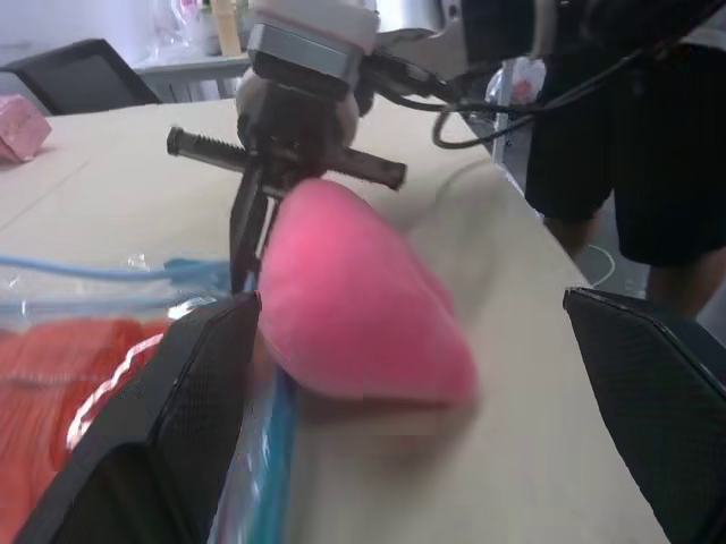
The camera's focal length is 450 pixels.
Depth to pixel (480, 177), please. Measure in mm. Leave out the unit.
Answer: 369
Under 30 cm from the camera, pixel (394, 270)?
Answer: yes
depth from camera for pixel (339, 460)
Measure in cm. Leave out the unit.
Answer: 16.4
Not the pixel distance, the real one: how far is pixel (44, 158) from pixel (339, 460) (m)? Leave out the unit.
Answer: 0.560
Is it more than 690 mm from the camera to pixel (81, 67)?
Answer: yes
